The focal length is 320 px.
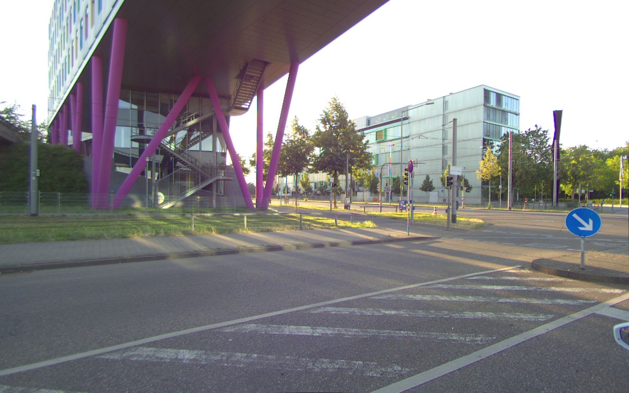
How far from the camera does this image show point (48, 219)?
17.2 metres

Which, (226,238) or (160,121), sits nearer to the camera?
(226,238)

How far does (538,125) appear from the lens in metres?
67.2

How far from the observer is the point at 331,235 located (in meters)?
12.5

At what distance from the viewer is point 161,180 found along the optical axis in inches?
1342

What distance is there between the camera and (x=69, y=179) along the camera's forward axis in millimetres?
29084

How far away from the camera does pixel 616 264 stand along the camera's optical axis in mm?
6877

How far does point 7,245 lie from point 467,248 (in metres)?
13.2

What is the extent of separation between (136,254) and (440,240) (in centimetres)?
1006

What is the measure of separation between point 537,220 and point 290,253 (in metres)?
19.6

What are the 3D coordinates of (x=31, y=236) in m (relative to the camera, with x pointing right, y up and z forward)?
(-8.87, -1.12, 10.03)

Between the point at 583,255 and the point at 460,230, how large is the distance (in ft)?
28.5

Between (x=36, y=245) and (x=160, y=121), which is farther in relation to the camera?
(x=160, y=121)

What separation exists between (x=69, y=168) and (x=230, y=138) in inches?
603

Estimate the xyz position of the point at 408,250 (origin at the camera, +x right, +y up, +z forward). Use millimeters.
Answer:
(2784, -1513, 9844)

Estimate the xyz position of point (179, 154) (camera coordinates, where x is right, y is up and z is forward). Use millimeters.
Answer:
(-13331, 4112, 31206)

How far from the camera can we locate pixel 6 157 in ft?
94.4

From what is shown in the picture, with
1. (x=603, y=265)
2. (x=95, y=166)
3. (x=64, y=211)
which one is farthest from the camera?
(x=95, y=166)

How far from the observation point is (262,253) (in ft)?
30.1

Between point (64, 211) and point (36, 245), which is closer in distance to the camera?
point (36, 245)

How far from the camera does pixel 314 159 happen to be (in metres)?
39.7

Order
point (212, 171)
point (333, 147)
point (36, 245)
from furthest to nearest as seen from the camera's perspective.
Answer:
point (333, 147) > point (212, 171) > point (36, 245)

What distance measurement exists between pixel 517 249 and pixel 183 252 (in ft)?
32.2
